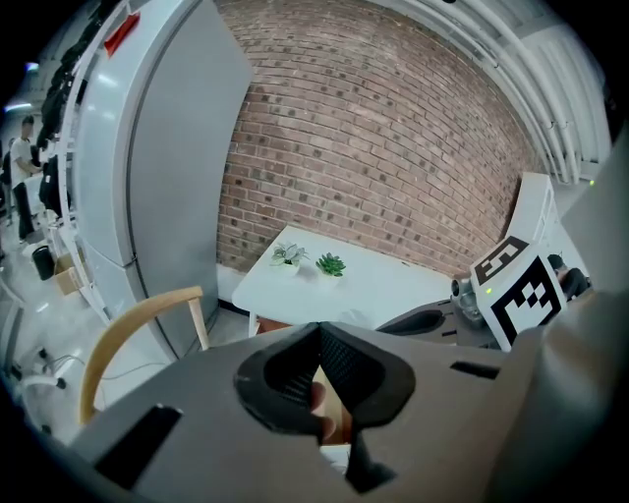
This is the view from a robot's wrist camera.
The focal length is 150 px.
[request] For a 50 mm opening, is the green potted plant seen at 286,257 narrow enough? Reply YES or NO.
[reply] NO
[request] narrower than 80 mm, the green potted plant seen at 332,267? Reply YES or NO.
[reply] YES
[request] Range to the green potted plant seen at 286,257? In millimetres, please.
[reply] 345
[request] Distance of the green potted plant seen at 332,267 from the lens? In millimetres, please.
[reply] 349
